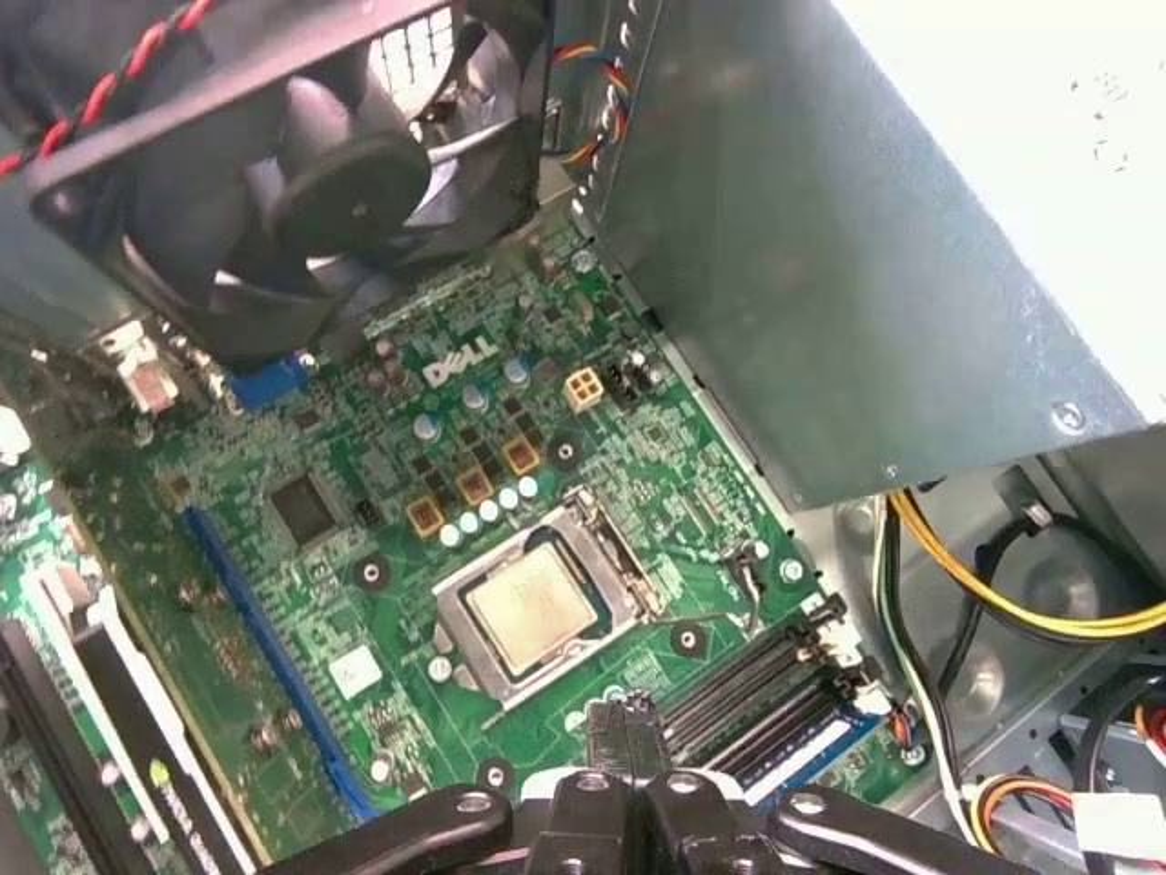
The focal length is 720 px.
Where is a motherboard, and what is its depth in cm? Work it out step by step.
Location: (470, 520)
Edge pixels: (192, 749), (762, 489)
Size in the image = sqrt((762 - 192)^2 + (749 - 489)^2) = 626 px
Physical size: about 18.6 cm
Depth = focal length * physical size / size in the image = 720 * 18.6 / 626 = 21.4 cm
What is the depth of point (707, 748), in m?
0.232
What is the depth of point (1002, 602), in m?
0.213
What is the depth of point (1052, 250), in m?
0.121
